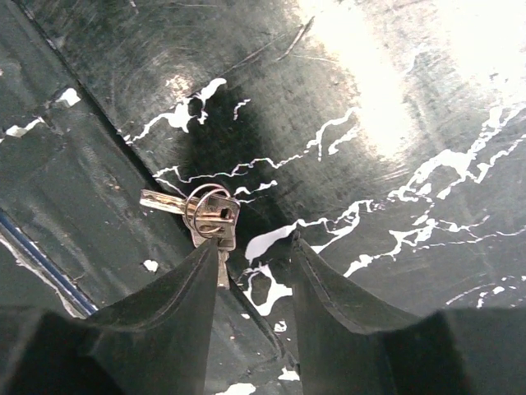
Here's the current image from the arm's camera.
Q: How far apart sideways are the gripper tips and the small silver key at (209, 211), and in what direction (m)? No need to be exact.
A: 0.02 m left
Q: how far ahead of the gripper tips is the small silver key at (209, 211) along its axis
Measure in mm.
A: around 10 mm
